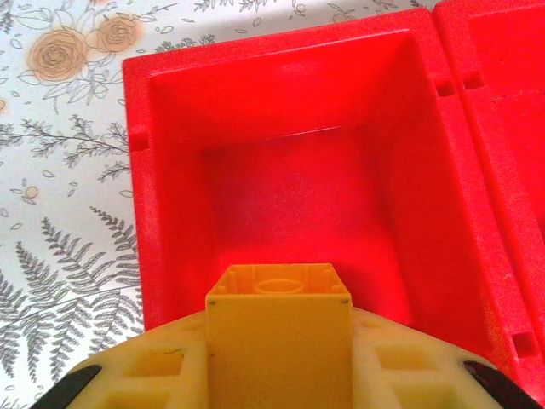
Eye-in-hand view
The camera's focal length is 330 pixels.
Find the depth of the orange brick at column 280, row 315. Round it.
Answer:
7 cm.
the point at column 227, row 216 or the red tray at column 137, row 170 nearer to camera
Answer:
The red tray at column 137, row 170.
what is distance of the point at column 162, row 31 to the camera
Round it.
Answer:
22 cm.
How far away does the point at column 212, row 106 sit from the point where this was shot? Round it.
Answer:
15 cm.
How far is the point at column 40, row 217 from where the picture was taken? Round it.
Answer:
20 cm.
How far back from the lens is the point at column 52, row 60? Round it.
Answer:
22 cm.
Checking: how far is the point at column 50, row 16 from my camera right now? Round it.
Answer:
22 cm.
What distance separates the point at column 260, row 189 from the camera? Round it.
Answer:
19 cm.
